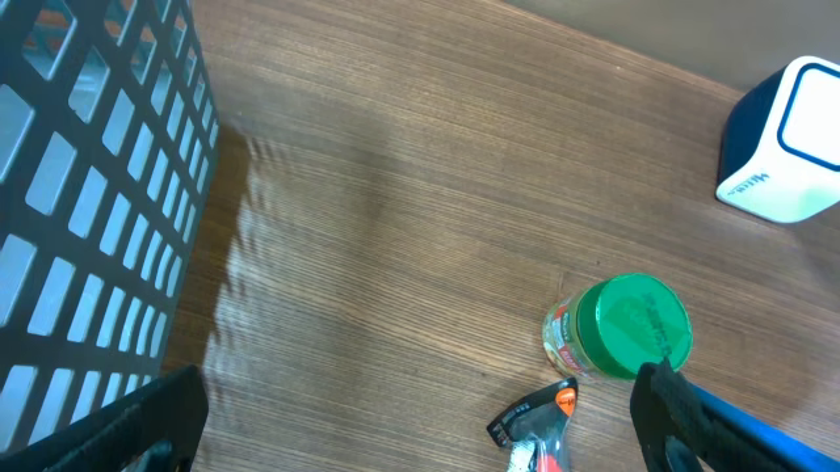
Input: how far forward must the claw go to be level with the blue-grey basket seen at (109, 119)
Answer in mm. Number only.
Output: 101
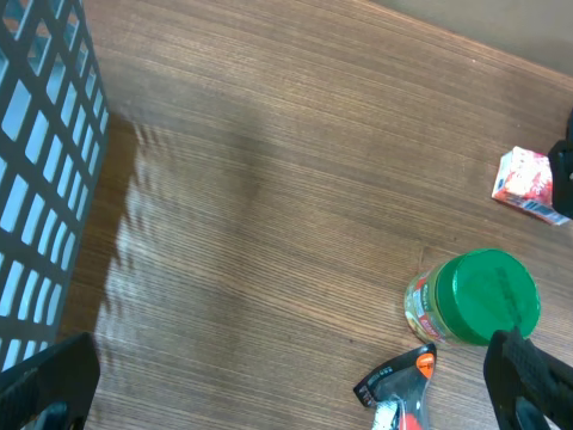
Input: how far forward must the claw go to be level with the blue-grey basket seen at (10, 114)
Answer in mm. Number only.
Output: 101
